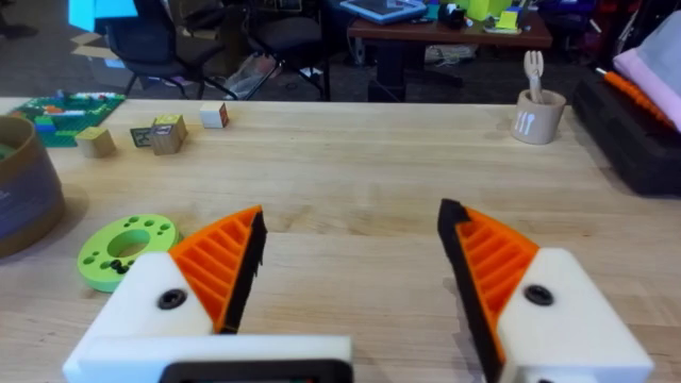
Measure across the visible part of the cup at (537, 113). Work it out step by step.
Physical size ~ 7.9 cm
Edge pixels: (527, 143), (545, 91)
Apparent size = sqrt((545 - 527)**2 + (143 - 91)**2) = 55 px
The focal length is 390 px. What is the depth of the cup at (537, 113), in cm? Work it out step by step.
Distance = focal length * physical size / apparent size = 390 * 7.9 / 55 = 56.0 cm
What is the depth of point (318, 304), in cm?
34.6
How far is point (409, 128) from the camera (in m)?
0.602
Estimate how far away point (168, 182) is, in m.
0.494
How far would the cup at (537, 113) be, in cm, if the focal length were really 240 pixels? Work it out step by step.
Distance = focal length * physical size / apparent size = 240 * 7.9 / 55 = 34.5 cm
